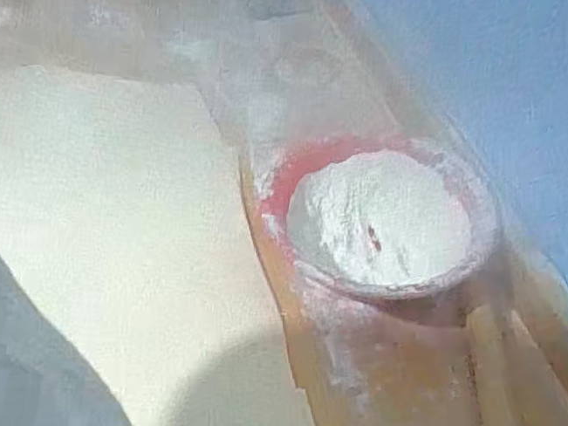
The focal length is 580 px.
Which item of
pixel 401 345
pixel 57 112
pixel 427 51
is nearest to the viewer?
pixel 57 112

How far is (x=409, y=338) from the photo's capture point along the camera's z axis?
0.516 m

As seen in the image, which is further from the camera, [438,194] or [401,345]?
[438,194]

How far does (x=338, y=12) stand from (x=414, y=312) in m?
0.272

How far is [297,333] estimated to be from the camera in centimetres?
51.3

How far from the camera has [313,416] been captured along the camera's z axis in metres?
0.466

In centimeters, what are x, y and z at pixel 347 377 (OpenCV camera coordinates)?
(5.3, 13.8, 49.1)

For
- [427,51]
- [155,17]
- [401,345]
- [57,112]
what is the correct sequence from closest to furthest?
1. [57,112]
2. [155,17]
3. [401,345]
4. [427,51]

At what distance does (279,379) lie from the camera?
0.478 meters

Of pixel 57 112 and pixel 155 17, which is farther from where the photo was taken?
pixel 155 17

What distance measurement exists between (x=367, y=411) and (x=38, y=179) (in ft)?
1.028

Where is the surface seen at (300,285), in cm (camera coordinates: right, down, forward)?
(1.5, 6.7, 53.3)

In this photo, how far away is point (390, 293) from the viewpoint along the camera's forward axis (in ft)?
1.559

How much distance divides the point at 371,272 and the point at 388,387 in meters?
0.109

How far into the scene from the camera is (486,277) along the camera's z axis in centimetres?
51.6

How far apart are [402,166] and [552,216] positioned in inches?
6.06

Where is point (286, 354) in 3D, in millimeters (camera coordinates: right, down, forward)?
(2, 120, 493)

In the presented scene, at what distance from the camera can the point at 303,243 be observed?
565 mm

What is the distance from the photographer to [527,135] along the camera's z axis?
56.1 cm

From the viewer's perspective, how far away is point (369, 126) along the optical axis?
1.954ft

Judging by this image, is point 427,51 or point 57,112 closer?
point 57,112

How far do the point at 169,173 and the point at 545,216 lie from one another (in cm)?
32.1

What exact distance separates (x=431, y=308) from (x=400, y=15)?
26.3 cm
